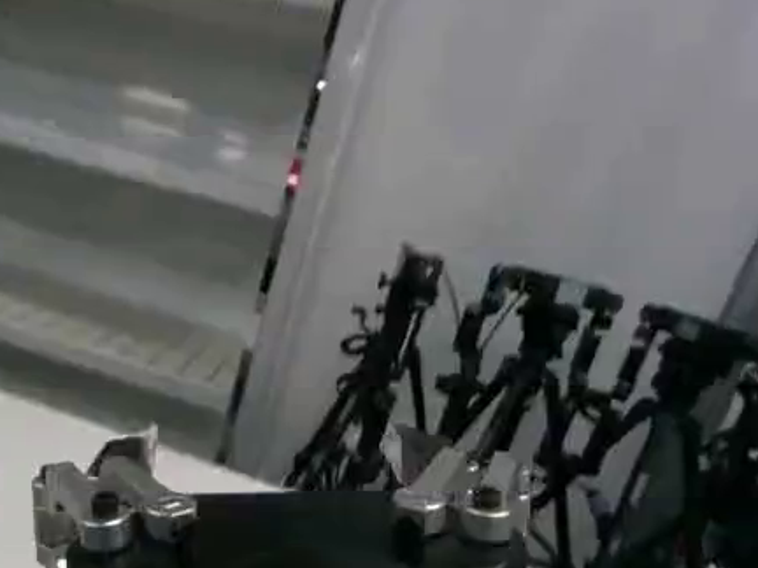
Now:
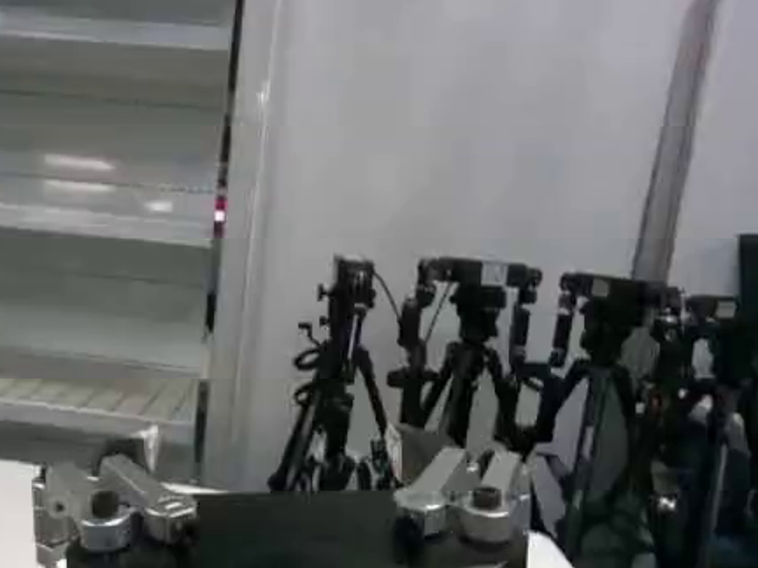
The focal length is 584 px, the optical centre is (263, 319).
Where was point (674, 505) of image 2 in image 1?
out of view
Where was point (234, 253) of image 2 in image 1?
[300, 222]
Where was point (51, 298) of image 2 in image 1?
[109, 239]
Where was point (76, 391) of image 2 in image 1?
[119, 337]
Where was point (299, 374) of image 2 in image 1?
[343, 358]
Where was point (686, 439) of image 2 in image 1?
[755, 508]
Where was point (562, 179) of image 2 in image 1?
[666, 199]
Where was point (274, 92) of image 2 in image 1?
[370, 57]
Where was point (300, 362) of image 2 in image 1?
[347, 346]
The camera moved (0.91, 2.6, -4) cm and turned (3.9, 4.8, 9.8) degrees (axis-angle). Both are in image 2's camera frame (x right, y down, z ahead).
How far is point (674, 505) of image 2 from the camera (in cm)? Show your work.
Same point in image 1: out of view, so can't triangulate
Depth by eye ≈ 102.5 cm
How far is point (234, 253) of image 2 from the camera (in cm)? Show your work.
Same point in image 1: (300, 222)
Lens distortion: small
With the camera's turn undone = (300, 222) rotated by (-3.9, -4.8, -9.8) degrees = (238, 262)
Shift in y = 262 − 253 = 9 px, too small to triangulate
Depth by eye ≈ 141.5 cm
